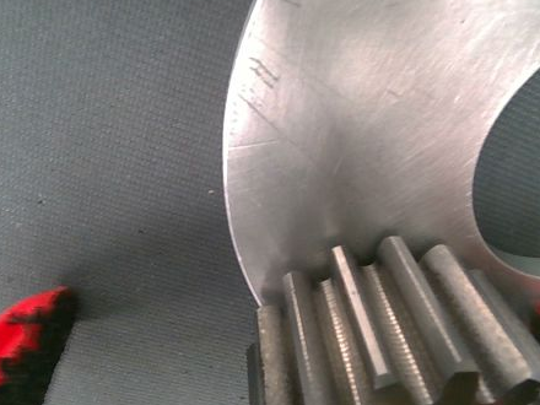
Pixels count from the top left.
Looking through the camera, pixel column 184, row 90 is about 7.5 cm away.
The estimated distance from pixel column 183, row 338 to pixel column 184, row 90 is 5.4 cm.
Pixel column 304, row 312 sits 7.6 cm from the camera.
